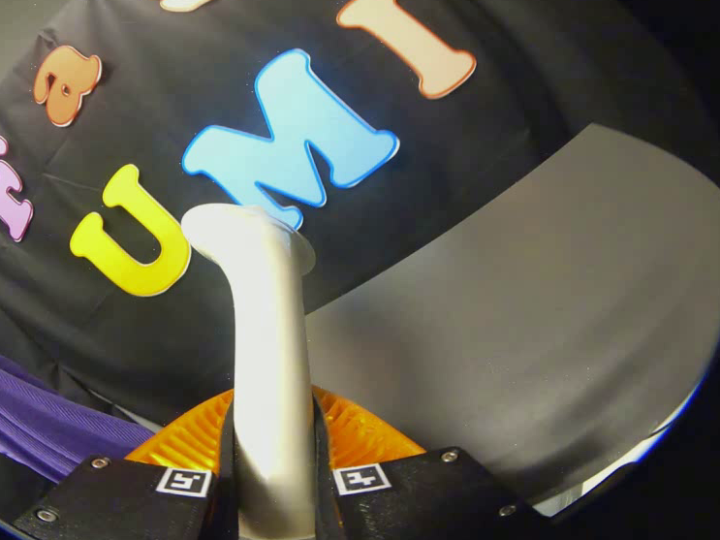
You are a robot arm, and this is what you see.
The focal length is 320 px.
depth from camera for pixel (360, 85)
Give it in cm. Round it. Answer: Estimated at 49 cm.
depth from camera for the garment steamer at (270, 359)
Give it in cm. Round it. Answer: Estimated at 12 cm.
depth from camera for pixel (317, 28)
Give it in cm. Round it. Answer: Estimated at 43 cm.
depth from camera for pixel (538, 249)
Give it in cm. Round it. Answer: Estimated at 24 cm.
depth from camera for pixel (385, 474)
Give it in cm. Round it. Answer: Estimated at 7 cm.
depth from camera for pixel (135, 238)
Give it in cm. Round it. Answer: Estimated at 60 cm.
